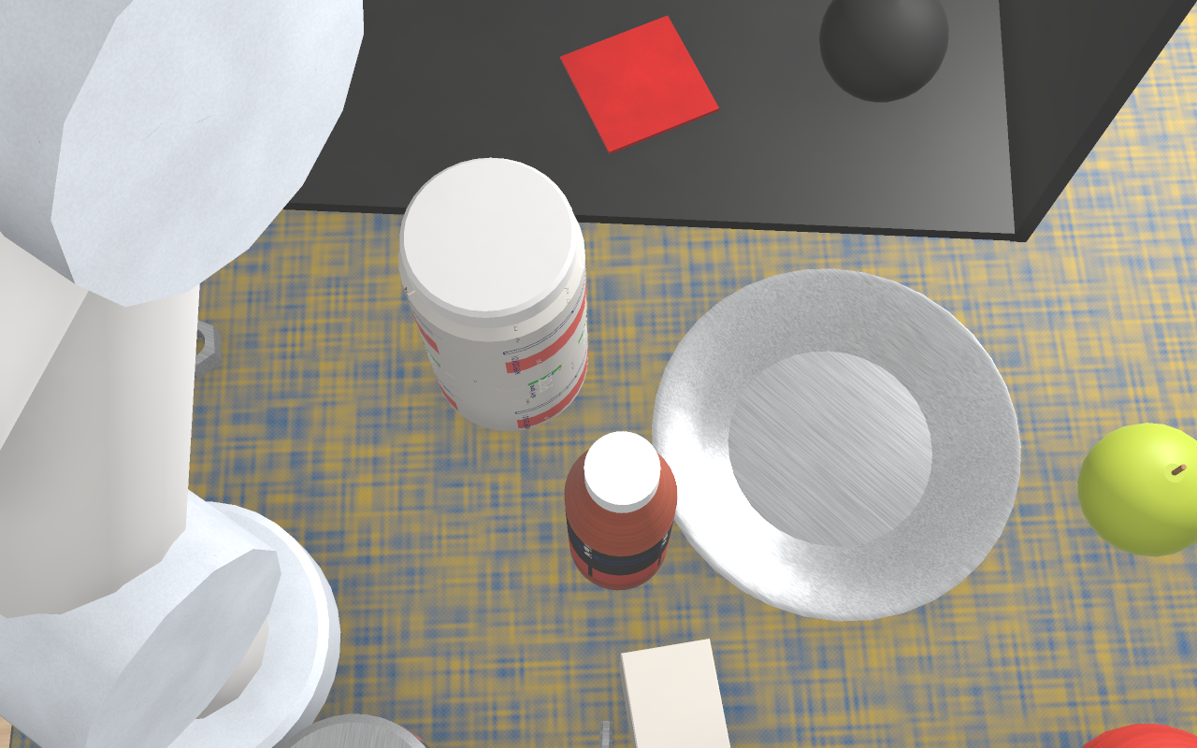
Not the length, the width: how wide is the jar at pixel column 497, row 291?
2.9 inches
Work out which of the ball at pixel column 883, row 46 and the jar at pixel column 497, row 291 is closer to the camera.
The jar
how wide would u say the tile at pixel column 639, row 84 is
2.6 inches
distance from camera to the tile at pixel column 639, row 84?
27.6 inches
